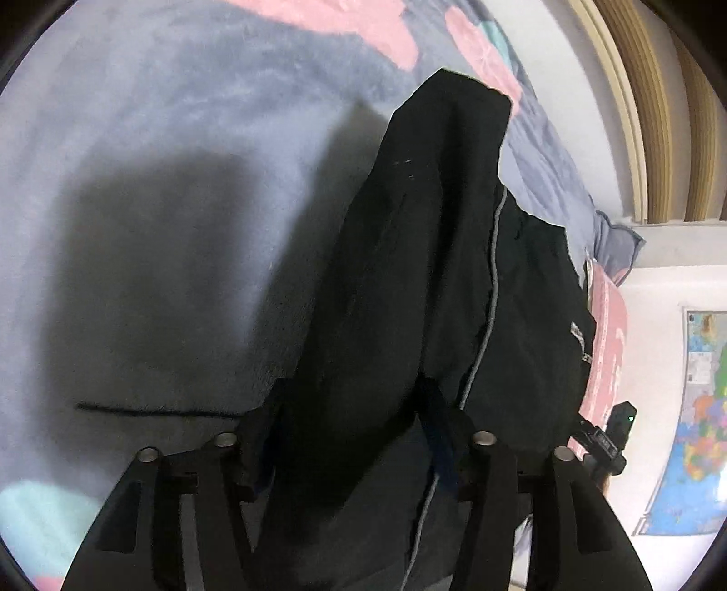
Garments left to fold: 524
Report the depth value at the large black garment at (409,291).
0.115 metres

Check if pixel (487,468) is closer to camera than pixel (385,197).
yep

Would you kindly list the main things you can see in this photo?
I can see a black garment, a grey bedspread-like cloth with pink and teal patches, gripper fingers, a white wall, a colourful poster and some tan striped material.

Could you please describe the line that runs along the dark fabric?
A thin, pale grey line that looks like a cord or piping runs lengthwise along the dark fabric.

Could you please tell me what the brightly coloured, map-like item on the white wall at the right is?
A colourful poster or map

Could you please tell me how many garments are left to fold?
There are 524 garments left to fold.

